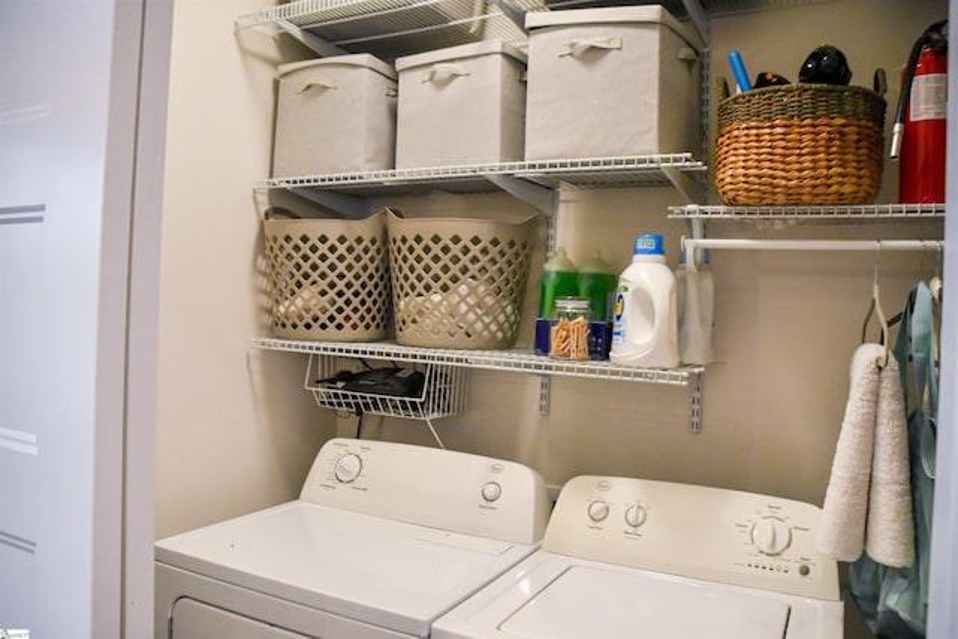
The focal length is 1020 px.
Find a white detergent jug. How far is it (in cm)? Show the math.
Pixel: (645, 310)
Edge pixels: (644, 365), (648, 235)
Span in pixels = sqrt((648 - 644)^2 + (365 - 235)^2) = 130 px
True span: about 28.4 cm
Distance from the camera = focal length * true span / span in pixels = 1020 * 28.4 / 130 = 222.8 cm
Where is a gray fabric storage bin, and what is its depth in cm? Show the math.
Pixel: (611, 84)
Edge pixels: (529, 84), (699, 83)
Span in pixels = sqrt((699 - 529)^2 + (84 - 83)^2) = 170 px
True span: about 37.7 cm
Distance from the camera = focal length * true span / span in pixels = 1020 * 37.7 / 170 = 226.2 cm
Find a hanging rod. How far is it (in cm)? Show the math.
Pixel: (809, 247)
Edge pixels: (683, 247), (943, 244)
Span in pixels = sqrt((943 - 683)^2 + (247 - 244)^2) = 260 px
True span: about 57.5 cm
Distance from the camera = focal length * true span / span in pixels = 1020 * 57.5 / 260 = 225.6 cm
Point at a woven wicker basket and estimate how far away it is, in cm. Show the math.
Pixel: (800, 145)
Edge pixels: (716, 153), (883, 138)
Span in pixels = sqrt((883 - 716)^2 + (153 - 138)^2) = 168 px
True span: about 33.7 cm
Distance from the camera = focal length * true span / span in pixels = 1020 * 33.7 / 168 = 204.6 cm
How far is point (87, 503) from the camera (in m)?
1.46
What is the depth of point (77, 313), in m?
1.46
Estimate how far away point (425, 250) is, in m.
2.54
